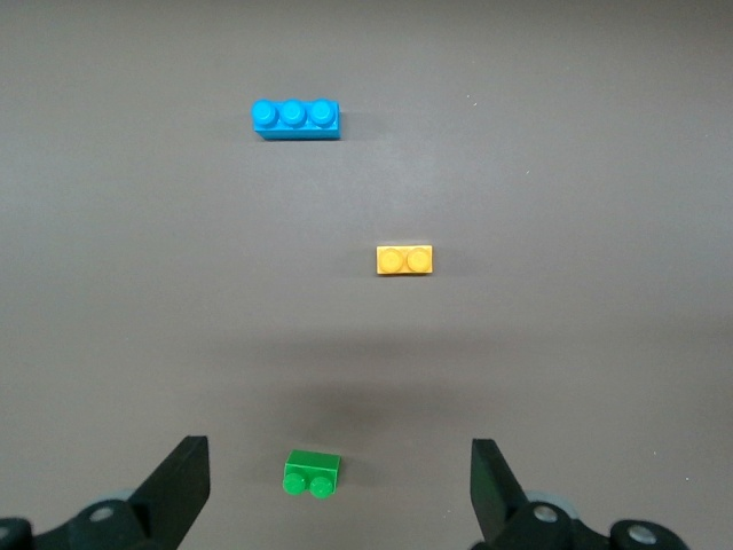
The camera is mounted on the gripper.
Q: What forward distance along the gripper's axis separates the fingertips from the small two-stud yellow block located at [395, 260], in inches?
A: 13.5 in
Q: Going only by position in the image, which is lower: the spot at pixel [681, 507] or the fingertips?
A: The spot at pixel [681, 507]
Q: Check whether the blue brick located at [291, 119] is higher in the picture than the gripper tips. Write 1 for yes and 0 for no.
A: 1
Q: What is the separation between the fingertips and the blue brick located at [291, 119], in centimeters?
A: 40.5 cm
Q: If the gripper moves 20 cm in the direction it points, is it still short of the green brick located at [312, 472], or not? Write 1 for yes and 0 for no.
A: 1
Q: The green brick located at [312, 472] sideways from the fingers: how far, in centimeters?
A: Left by 5.9 cm
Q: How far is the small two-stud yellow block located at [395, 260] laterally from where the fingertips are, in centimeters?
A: Right by 3.9 cm
